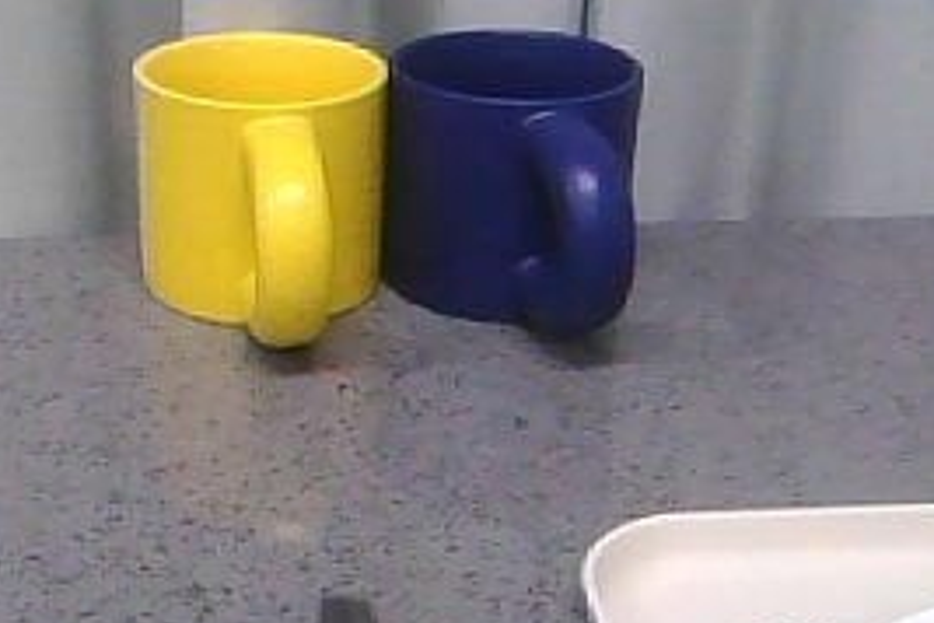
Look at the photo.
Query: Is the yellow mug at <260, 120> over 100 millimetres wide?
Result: no
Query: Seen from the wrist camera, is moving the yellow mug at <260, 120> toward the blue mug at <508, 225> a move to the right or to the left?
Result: right
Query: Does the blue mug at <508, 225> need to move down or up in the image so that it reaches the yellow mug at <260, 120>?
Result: up
